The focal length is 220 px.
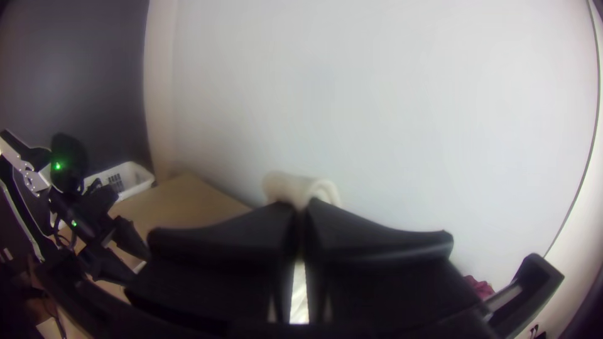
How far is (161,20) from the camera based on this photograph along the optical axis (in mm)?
983

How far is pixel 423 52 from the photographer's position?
0.42m

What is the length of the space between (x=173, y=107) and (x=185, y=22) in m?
0.47

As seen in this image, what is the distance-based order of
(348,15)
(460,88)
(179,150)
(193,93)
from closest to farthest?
1. (460,88)
2. (348,15)
3. (193,93)
4. (179,150)

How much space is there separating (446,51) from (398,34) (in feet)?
0.42

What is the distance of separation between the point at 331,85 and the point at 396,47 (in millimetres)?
205

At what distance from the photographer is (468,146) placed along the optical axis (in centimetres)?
42.3

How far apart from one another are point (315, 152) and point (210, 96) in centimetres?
51.8

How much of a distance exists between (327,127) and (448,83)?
1.161 feet

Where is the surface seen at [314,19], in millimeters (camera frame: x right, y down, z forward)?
(35, -351, 538)

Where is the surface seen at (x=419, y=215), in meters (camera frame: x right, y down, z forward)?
(0.339, 0.206, 0.531)

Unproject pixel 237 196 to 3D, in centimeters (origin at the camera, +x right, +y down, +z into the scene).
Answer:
(-28.1, 22.8, 89.7)

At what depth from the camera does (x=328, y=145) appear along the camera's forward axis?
0.62 m

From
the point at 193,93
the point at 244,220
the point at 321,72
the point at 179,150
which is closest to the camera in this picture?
the point at 244,220

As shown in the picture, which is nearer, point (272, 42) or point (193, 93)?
point (272, 42)

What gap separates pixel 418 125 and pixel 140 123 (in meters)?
1.81

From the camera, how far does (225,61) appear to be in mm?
750

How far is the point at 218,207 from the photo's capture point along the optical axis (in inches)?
26.80

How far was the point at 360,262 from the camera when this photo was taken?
0.121 ft

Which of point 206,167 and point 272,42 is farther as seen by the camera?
point 206,167

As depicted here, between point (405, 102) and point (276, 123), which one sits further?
point (276, 123)

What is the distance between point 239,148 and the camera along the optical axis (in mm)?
810

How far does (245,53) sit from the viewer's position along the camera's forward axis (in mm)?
691
